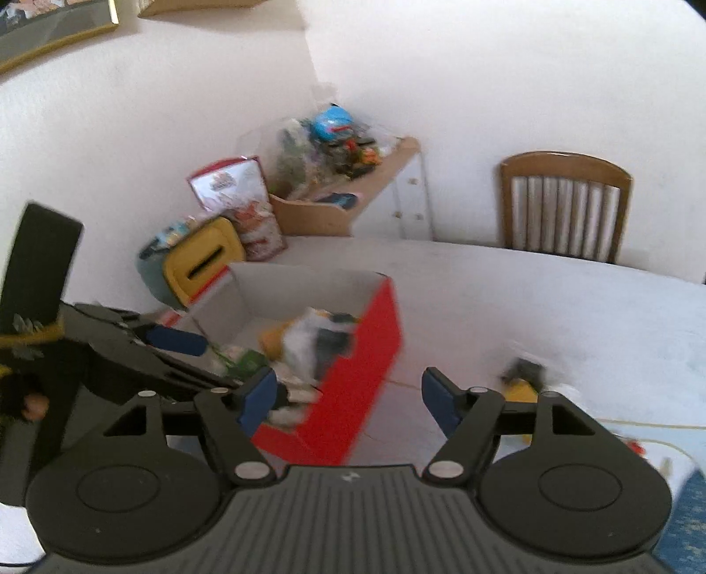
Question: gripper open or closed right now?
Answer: it's open

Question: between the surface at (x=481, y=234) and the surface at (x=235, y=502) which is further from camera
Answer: The surface at (x=481, y=234).

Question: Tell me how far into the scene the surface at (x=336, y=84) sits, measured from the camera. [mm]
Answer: 1049 mm.

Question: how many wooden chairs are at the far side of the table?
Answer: just one

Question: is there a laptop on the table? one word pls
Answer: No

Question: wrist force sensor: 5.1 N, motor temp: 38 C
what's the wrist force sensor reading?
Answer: The wrist force sensor reads 5.1 N.

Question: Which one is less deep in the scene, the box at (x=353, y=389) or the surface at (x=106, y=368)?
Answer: The surface at (x=106, y=368).

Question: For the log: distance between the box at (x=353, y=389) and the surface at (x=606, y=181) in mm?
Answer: 994 mm.

